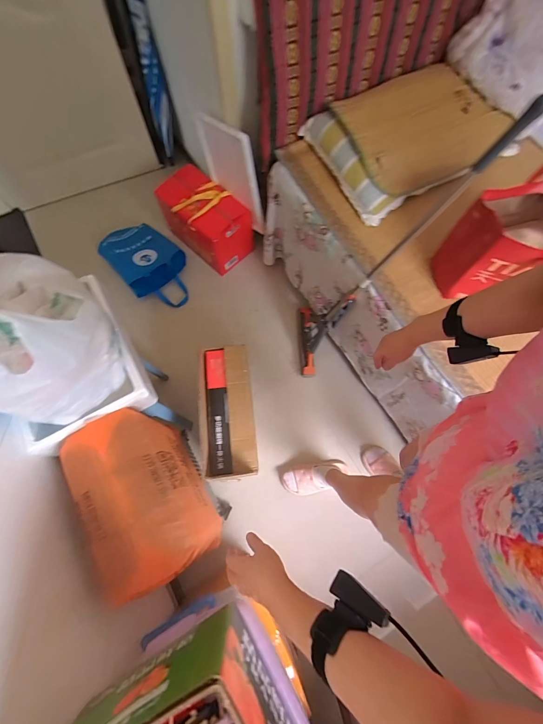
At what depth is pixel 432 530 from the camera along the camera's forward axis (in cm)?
46.7

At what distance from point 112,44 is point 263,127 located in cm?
99.0

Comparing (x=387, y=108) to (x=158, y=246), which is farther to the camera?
(x=158, y=246)

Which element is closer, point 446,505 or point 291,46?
point 446,505

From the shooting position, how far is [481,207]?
80.8cm

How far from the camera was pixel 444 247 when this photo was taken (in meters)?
0.887

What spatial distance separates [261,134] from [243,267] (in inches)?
24.89

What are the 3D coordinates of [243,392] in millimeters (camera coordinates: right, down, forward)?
(-97, 105, 1086)

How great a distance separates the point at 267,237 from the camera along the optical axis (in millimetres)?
1476

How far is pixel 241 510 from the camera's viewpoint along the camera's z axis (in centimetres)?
125.0

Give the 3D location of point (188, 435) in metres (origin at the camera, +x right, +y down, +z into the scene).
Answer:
(-0.354, 0.313, 1.344)

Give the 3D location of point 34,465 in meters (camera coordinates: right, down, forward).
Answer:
(-0.802, 0.351, 1.062)

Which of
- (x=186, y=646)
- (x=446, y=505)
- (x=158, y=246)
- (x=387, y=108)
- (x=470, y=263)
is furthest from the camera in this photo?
(x=158, y=246)

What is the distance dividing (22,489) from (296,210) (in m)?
1.369

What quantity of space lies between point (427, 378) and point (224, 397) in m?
0.653

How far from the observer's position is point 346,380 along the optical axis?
1.423 m

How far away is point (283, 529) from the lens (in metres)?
1.270

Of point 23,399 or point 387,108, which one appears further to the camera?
point 387,108

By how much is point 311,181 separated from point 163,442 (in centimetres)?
103.6

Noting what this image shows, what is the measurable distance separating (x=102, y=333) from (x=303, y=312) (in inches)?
38.17

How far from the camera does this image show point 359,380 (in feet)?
4.616

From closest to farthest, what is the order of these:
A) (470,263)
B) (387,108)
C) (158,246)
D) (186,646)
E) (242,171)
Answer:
(186,646) → (470,263) → (387,108) → (242,171) → (158,246)

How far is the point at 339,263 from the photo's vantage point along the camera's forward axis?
1.082 meters
